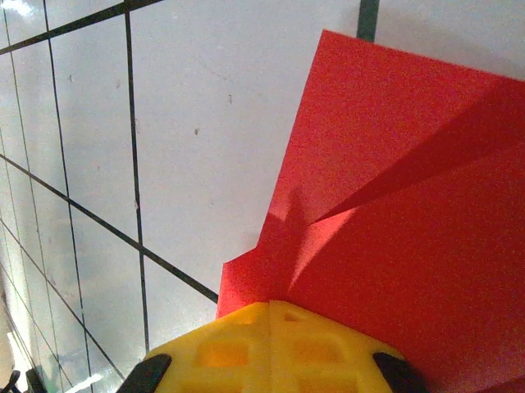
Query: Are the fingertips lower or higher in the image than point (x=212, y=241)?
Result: lower
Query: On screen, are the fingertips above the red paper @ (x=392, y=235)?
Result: no
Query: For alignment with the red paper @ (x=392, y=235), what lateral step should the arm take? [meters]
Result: right: 0.023
